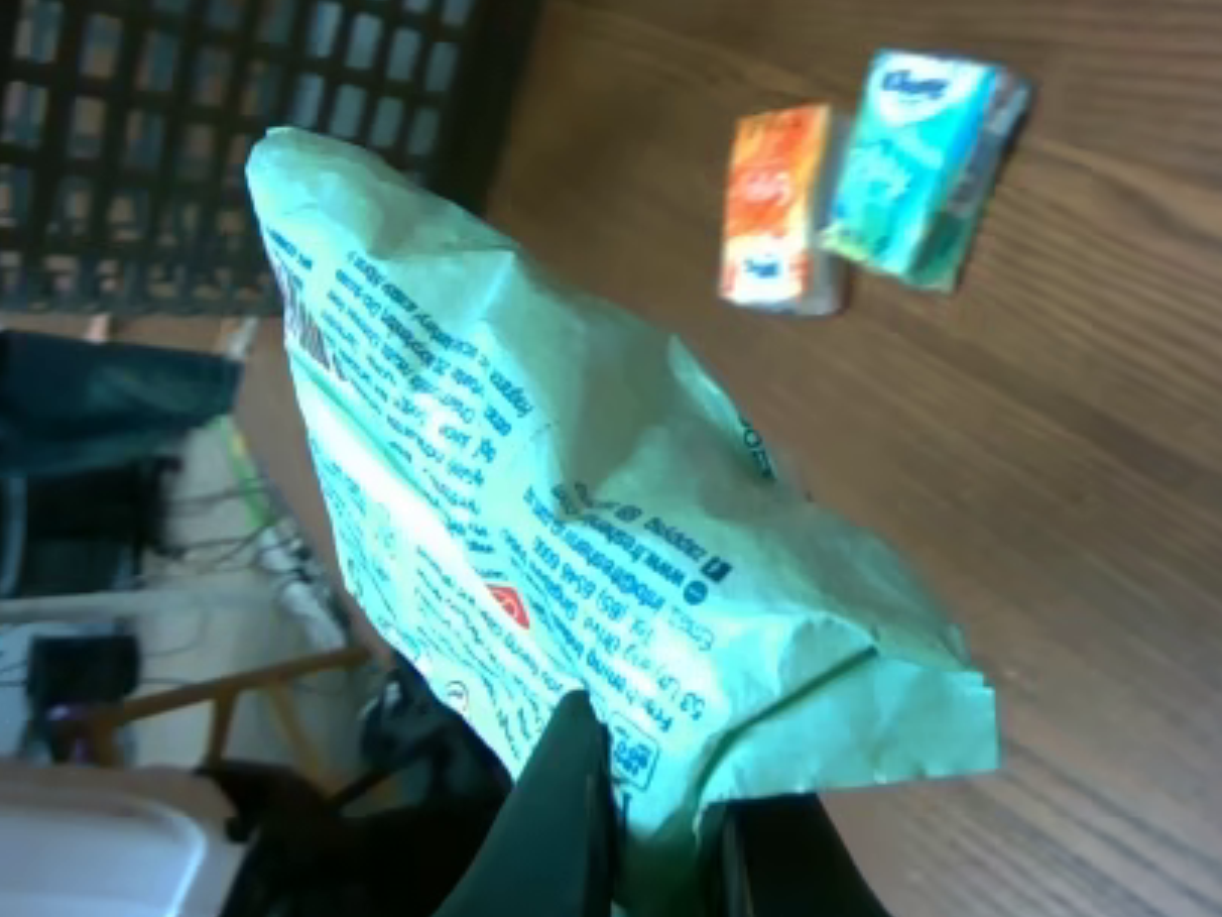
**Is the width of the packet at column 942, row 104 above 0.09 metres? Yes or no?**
no

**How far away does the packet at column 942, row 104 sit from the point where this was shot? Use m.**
0.320 metres

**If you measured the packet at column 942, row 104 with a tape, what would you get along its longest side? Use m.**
0.072 metres

